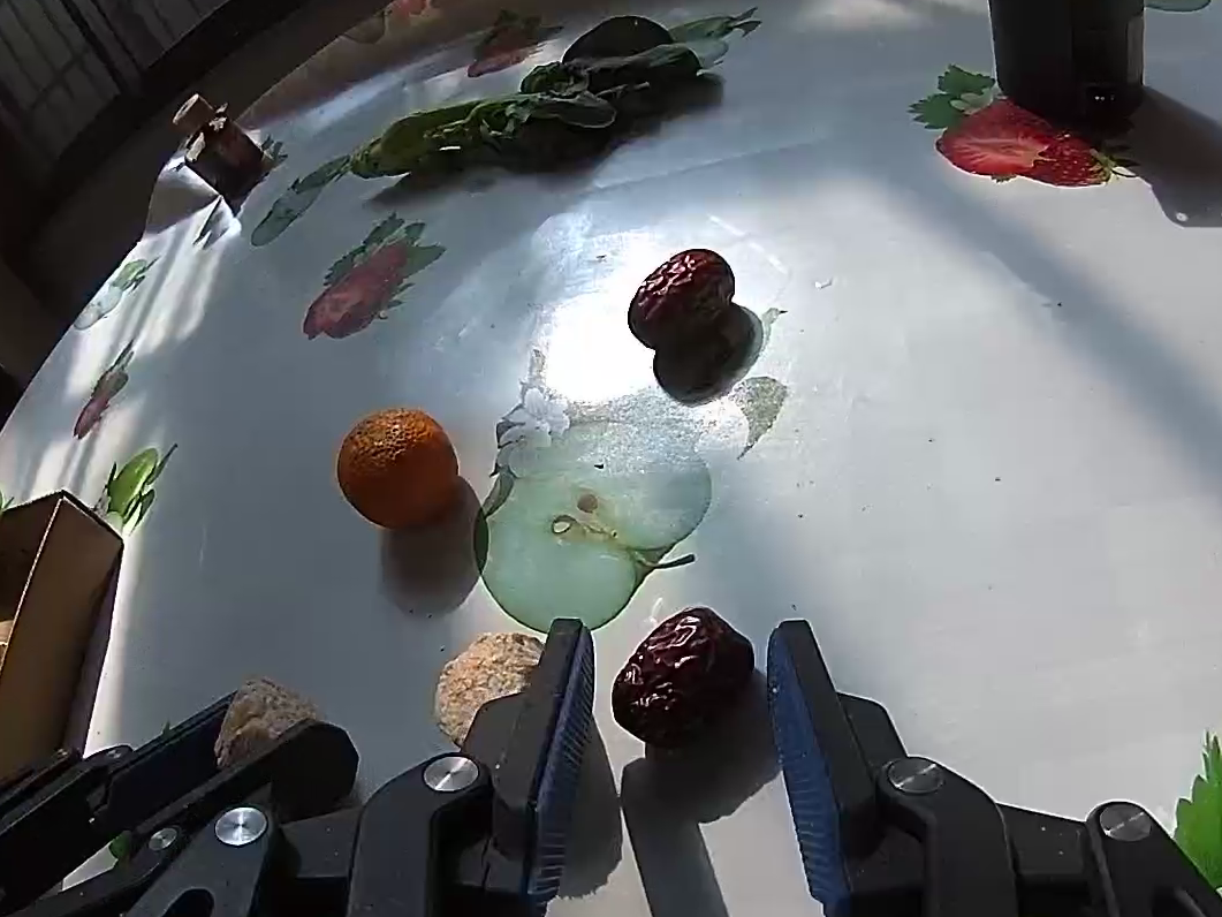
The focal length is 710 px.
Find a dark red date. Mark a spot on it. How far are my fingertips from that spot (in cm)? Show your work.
Where the fingertips would meet: pixel (678, 650), depth ~ 12.9 cm
Dark red date: pixel (693, 666), depth ~ 11.8 cm
Ahead = object depth - fingertip depth = 11.8 - 12.9 = -1.1 cm
Right of the fingertips ~ 0.3 cm
Down from the fingertips ~ 0.0 cm
Straight-line distance = sqrt(ahead**2 + right**2 + down**2) = sqrt((-1.1)**2 + 0.3**2 + 0.0**2) = 1.1 cm
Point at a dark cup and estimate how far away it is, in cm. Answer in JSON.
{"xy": [1064, 37], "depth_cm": 17.2}
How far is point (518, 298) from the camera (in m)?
0.226
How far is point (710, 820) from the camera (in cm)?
11.4
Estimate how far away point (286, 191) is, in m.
0.428
